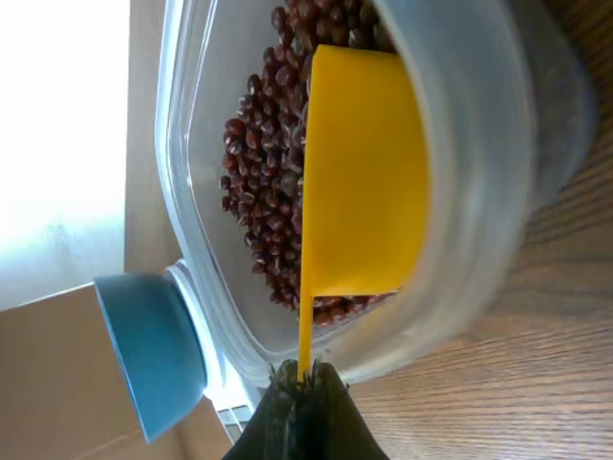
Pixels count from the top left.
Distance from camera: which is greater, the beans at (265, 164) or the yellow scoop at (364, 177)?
the beans
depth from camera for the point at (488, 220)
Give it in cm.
6.3 centimetres
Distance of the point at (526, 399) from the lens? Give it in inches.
5.7 inches
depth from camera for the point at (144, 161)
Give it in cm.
58.8 centimetres
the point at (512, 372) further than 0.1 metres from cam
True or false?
true
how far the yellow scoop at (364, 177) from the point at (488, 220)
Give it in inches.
1.4 inches
